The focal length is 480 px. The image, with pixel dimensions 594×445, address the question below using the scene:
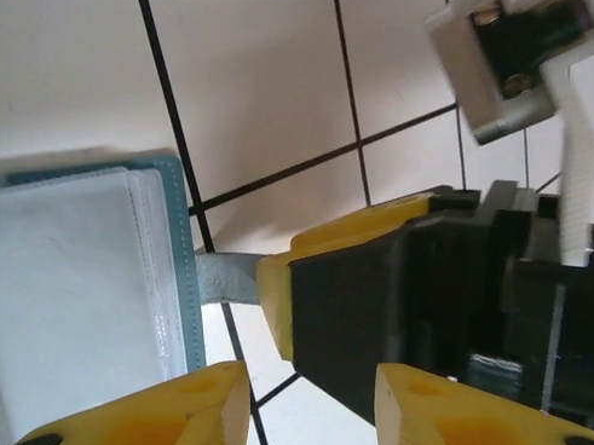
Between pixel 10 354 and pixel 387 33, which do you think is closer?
pixel 10 354

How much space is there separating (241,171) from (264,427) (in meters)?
0.124

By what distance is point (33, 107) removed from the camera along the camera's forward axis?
15.0cm

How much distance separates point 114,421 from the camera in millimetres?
69

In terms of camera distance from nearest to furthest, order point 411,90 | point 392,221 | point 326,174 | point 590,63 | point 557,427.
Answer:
1. point 557,427
2. point 392,221
3. point 326,174
4. point 411,90
5. point 590,63

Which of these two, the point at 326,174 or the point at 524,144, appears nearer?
the point at 326,174

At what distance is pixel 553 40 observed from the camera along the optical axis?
0.409 ft

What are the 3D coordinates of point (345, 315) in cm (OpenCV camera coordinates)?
(1.4, 2.7, 14.0)

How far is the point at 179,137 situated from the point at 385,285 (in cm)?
10.1

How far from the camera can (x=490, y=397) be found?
2.95 inches

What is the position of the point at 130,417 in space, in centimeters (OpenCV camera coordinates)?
(-2.5, 2.9, 7.1)

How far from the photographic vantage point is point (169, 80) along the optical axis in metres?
0.179

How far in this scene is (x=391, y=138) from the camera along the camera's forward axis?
270mm

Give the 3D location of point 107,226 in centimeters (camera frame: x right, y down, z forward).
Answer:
(-6.4, 0.1, 16.2)

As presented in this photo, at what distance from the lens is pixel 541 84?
124 millimetres

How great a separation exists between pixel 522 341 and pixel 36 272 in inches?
5.46

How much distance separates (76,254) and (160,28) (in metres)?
0.086

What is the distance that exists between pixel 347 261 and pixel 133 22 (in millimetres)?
113

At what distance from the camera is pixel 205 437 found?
0.212 ft

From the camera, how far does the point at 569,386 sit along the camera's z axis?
0.128 metres

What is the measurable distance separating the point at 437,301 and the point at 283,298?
0.047 m

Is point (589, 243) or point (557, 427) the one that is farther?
point (589, 243)

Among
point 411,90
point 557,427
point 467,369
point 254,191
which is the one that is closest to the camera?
point 557,427
